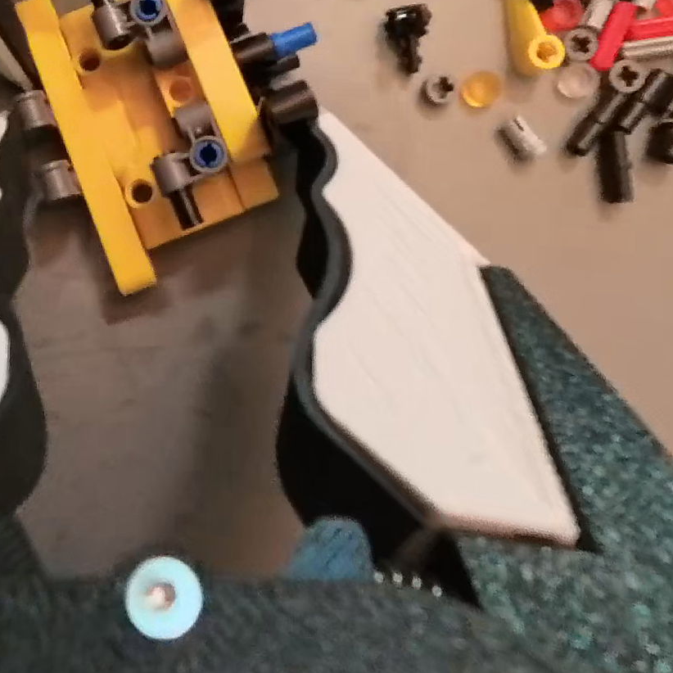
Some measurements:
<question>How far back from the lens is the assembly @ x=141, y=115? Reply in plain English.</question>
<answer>That's 0.134 m.</answer>
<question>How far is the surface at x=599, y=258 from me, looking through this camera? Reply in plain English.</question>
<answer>I'd estimate 0.170 m.</answer>
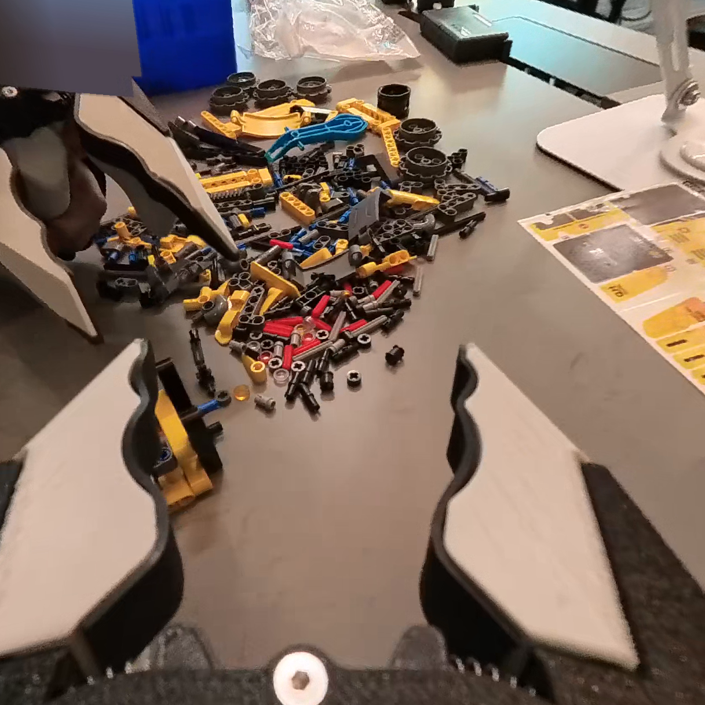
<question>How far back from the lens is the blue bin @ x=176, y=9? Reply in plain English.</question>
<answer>That's 0.472 m.</answer>
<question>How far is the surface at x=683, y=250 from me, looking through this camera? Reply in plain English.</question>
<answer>I'd estimate 0.303 m.</answer>
